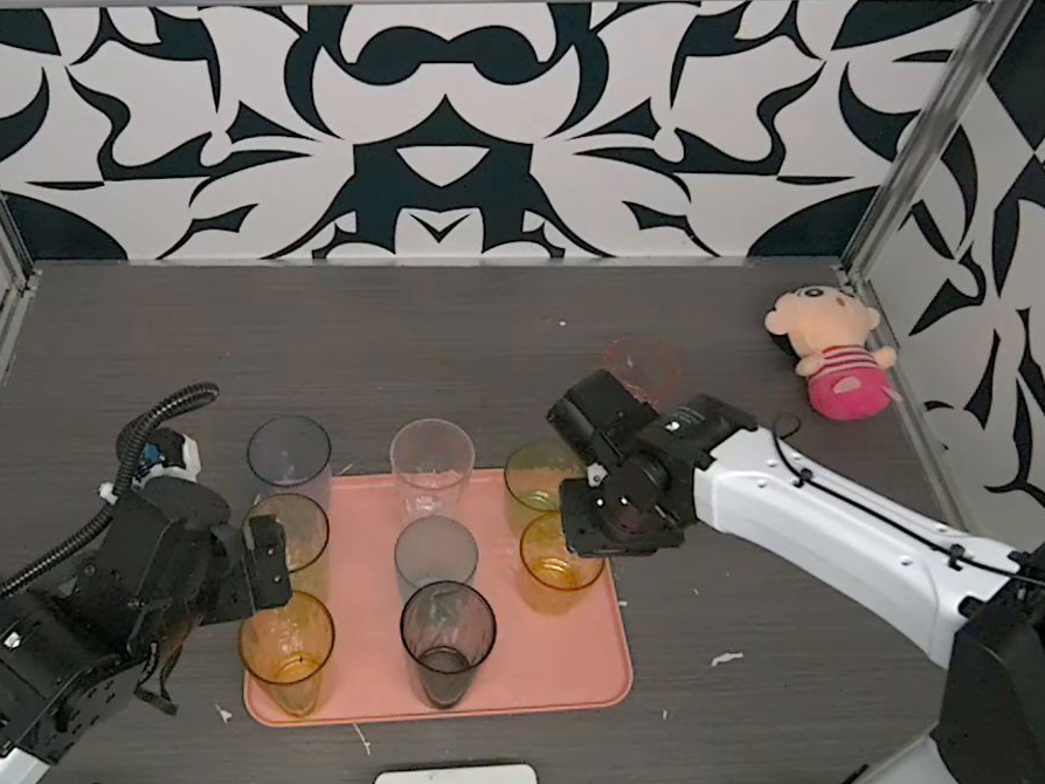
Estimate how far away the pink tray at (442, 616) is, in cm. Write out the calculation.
Physical size ≈ 20.9 cm
Endpoints: (442, 506), (442, 727)
Size in pixels = 727 - 506 = 221 px
Focal length ≈ 890 px
Distance = focal length · physical size / size in pixels = 890 · 20.9 / 221 = 84.2 cm
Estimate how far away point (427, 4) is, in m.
0.996
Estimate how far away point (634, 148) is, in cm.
115.8
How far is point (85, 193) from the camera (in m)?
1.201
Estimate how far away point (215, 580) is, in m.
0.644
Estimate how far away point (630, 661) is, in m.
0.874
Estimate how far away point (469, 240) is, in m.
1.267
